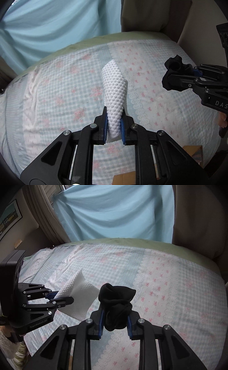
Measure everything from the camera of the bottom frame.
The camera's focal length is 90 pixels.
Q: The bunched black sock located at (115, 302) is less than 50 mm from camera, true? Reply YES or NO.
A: NO
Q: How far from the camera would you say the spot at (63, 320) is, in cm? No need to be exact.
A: Somewhere near 30 cm.
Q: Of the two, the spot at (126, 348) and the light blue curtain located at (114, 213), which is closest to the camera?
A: The spot at (126, 348), it seems.
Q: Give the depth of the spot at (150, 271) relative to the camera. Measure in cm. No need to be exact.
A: Close to 33 cm.
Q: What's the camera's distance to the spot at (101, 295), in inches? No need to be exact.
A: 4 in, roughly.
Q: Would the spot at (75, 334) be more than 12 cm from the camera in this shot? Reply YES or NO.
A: NO
